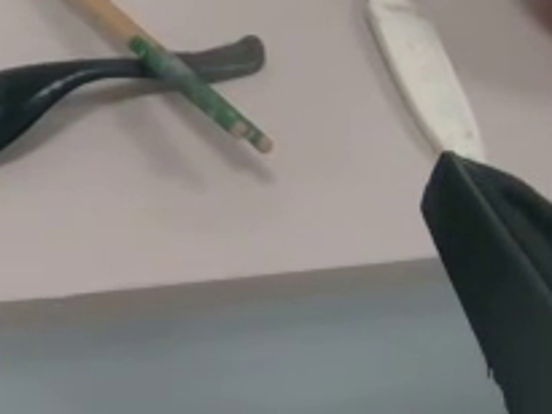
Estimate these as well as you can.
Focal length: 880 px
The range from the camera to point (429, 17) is 18.1 inches.
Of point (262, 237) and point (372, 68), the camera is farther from point (372, 68).
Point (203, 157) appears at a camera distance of 14.3 inches.
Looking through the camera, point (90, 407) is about 15.8 inches away.
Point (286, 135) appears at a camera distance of 15.1 inches.
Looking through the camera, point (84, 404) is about 15.7 inches away.
